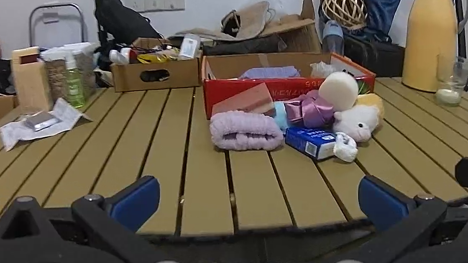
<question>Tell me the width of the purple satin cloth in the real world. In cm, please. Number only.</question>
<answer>6.8</answer>
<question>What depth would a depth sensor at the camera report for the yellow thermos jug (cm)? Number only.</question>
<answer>64.9</answer>
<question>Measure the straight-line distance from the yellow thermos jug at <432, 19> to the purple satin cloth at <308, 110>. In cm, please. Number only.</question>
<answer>45.0</answer>
